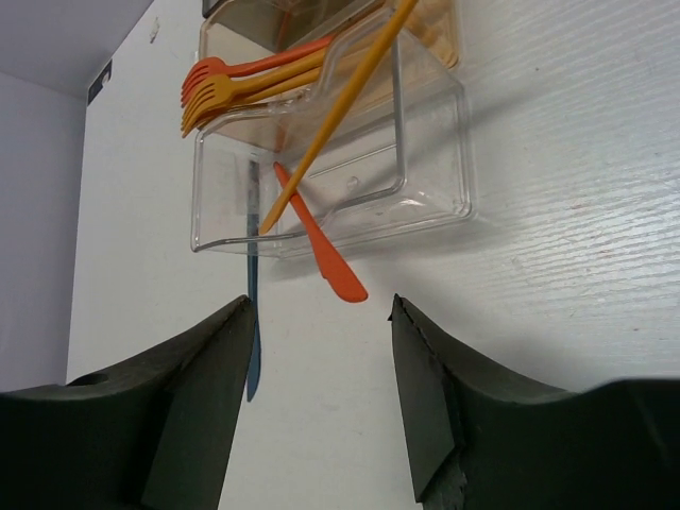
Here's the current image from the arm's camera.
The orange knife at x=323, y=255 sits 0.185 m from the camera.
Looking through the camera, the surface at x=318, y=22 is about 0.285 m away.
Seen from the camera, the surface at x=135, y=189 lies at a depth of 0.507 m.
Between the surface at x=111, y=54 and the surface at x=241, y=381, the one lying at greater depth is the surface at x=111, y=54.
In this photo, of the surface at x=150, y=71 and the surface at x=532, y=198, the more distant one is the surface at x=150, y=71.
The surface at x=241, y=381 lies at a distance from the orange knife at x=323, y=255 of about 0.073 m.
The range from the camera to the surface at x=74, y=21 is 0.571 m.
